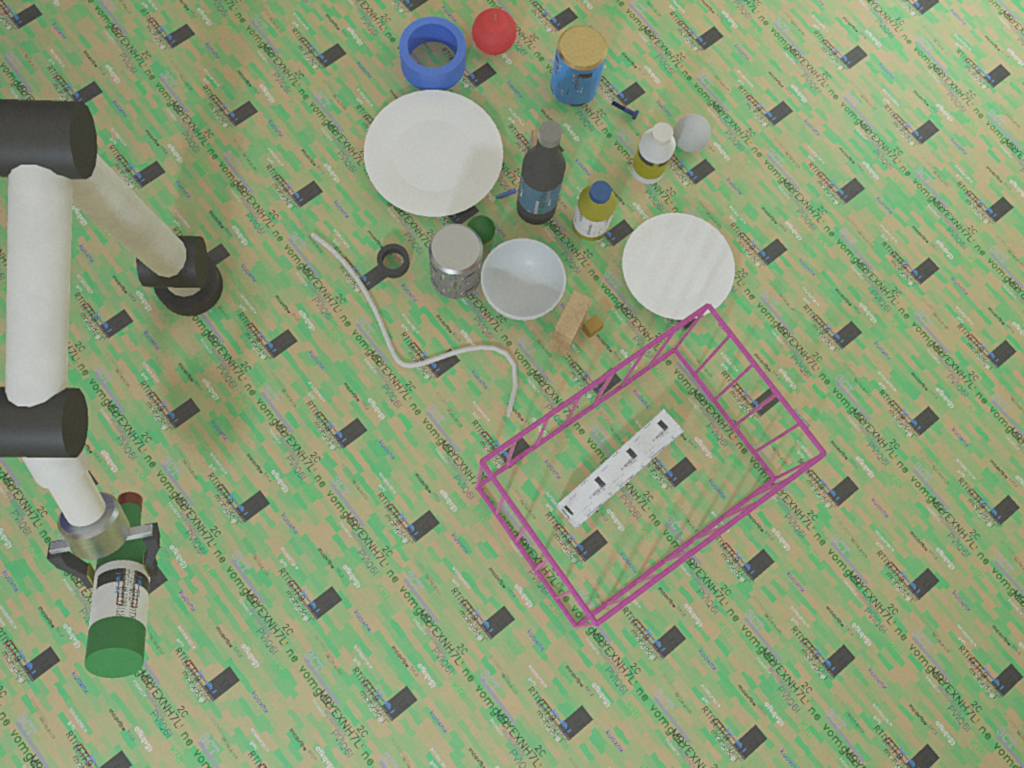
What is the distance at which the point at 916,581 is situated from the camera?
140.3 centimetres

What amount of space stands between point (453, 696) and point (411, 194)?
71.8 centimetres

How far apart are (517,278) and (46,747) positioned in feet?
2.909

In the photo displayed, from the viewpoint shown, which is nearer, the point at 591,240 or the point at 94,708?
the point at 94,708

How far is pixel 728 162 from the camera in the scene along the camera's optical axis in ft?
5.078

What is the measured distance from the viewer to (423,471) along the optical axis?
140.1cm

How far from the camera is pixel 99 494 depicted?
1.071m

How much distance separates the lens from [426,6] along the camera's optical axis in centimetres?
158.5

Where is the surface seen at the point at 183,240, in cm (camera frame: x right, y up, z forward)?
(-43.5, 19.0, 133.0)

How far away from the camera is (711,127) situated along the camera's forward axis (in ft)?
5.122

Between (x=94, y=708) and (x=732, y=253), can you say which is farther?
(x=732, y=253)

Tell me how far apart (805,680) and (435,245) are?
2.544 ft

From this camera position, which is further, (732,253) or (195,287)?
(732,253)

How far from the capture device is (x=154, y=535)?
1.119m

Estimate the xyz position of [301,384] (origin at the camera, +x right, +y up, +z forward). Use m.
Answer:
(-0.298, -0.001, 1.422)

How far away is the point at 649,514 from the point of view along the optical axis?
4.609ft

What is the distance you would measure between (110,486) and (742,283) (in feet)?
3.108

